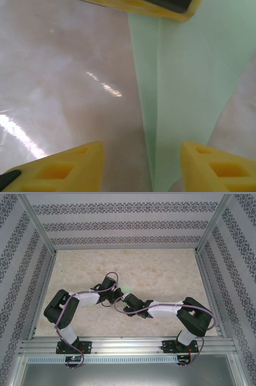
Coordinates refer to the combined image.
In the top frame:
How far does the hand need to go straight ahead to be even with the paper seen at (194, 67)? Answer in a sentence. Moving straight along its axis, the tool tip reaches the level of the paper seen at (194, 67) after 0.044 m.
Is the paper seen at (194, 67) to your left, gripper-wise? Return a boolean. false
